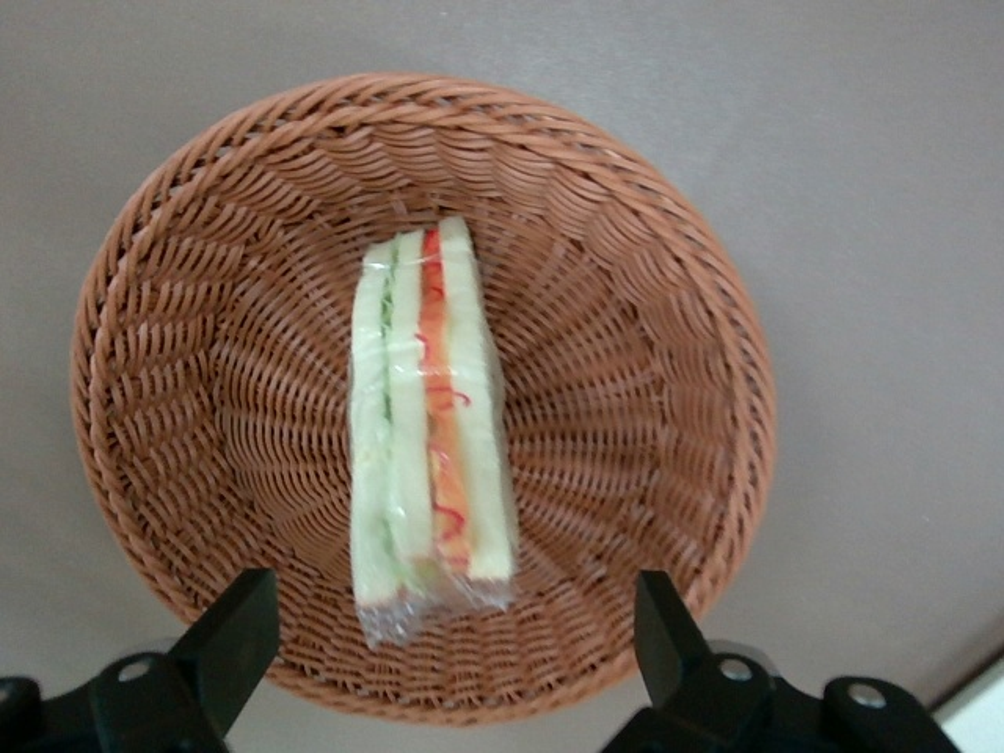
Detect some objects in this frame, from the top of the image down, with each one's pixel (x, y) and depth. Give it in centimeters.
- brown wicker basket: [210, 338], 28.7 cm
- wrapped sandwich: [433, 515], 18.8 cm

